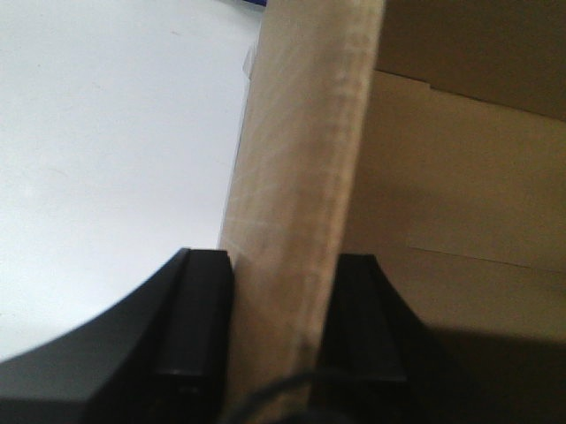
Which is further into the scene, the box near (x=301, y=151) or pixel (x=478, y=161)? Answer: Pixel (x=478, y=161).
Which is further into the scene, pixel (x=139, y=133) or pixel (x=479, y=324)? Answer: Pixel (x=139, y=133).
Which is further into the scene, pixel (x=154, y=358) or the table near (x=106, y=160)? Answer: The table near (x=106, y=160).
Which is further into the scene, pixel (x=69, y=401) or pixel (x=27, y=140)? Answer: Pixel (x=27, y=140).
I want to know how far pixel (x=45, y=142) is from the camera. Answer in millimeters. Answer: Its depth is about 396 mm.
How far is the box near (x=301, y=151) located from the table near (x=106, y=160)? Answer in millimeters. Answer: Best guess: 361 mm.
